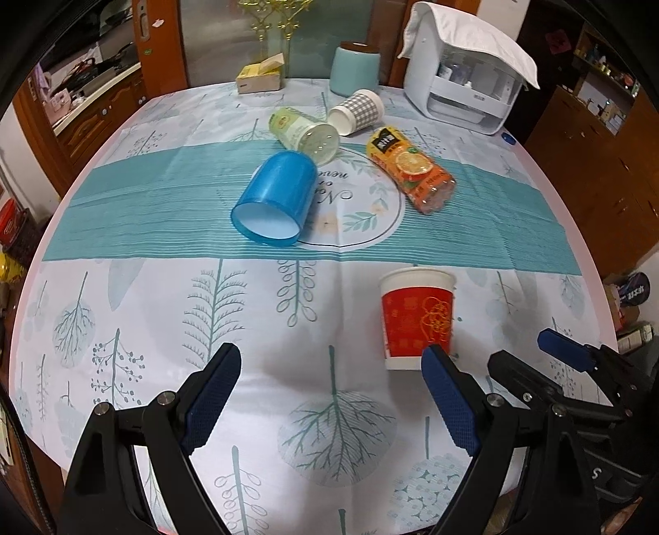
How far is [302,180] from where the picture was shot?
0.246 meters

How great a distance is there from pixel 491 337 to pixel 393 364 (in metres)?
0.141

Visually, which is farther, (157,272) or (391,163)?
(391,163)

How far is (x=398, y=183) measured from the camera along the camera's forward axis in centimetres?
30.8

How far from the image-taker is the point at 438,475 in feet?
0.540

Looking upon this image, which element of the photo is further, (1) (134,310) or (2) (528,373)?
(1) (134,310)

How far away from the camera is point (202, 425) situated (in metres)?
0.070

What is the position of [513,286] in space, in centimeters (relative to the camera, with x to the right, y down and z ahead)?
(24.6, 1.0, 27.0)

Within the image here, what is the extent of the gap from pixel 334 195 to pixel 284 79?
1.632 ft

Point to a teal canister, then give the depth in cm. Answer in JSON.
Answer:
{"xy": [354, 70], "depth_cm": 40.4}

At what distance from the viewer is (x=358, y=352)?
0.217 meters

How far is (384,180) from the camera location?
0.328m

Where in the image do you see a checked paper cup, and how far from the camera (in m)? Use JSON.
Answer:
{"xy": [356, 111], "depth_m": 0.338}

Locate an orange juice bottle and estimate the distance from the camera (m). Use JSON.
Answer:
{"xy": [412, 169], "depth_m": 0.274}

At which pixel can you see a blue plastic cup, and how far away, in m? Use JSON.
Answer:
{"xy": [273, 197], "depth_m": 0.215}

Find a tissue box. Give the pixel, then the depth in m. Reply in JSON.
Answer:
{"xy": [261, 75], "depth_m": 0.423}

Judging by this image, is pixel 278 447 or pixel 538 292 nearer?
pixel 278 447

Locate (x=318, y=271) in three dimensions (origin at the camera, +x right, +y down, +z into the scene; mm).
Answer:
(-9, -7, 251)

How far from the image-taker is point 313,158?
0.313 m

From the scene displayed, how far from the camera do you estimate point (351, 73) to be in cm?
41.2

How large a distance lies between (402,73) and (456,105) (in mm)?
226

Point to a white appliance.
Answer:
(466, 77)

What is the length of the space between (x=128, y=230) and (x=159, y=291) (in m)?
0.120
